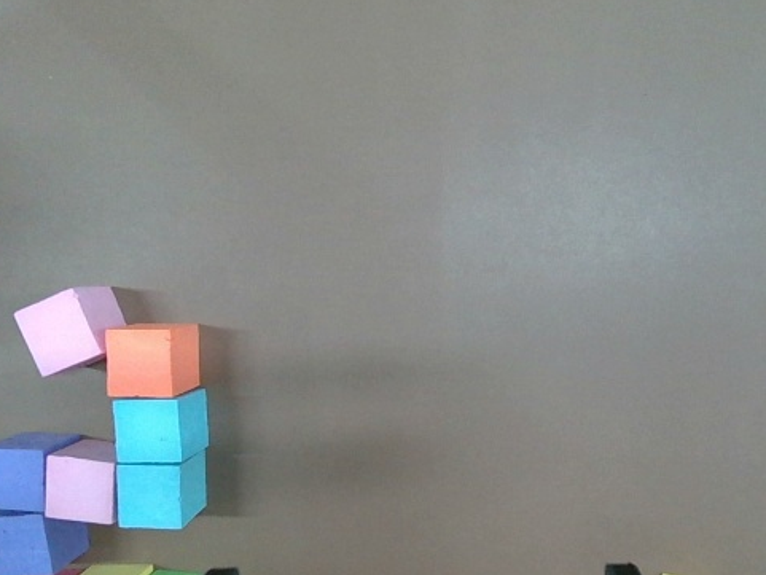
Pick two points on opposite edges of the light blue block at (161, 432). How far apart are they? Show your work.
Physical size ≈ 5.9 cm
Edges: (159, 398), (164, 462)
Apparent size = √((164 − 159)² + (462 − 398)²) = 64 px
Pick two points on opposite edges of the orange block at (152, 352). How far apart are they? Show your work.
Physical size ≈ 6.6 cm
Edges: (152, 324), (152, 397)
Apparent size = 397 − 324 = 73 px
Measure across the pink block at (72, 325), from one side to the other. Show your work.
Physical size ≈ 6.6 cm
Edges: (58, 293), (89, 363)
Apparent size = √((89 − 58)² + (363 − 293)²) = 77 px
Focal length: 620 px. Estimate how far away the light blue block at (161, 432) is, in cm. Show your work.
Depth = focal length × physical size ÷ apparent size = 620 × 5.9 ÷ 64 = 57.2 cm
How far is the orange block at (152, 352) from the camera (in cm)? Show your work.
Depth = focal length × physical size ÷ apparent size = 620 × 6.6 ÷ 73 = 56.1 cm
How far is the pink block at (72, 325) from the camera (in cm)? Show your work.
Depth = focal length × physical size ÷ apparent size = 620 × 6.6 ÷ 77 = 53.1 cm
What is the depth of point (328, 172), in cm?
58.7
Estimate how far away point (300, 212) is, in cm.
59.1
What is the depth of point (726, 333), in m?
0.600
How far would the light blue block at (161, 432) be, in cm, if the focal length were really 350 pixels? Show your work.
Depth = focal length × physical size ÷ apparent size = 350 × 5.9 ÷ 64 = 32.3 cm
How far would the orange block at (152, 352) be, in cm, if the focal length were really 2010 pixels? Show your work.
Depth = focal length × physical size ÷ apparent size = 2010 × 6.6 ÷ 73 = 181.7 cm
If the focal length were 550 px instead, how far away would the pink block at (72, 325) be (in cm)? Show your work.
Depth = focal length × physical size ÷ apparent size = 550 × 6.6 ÷ 77 = 47.1 cm
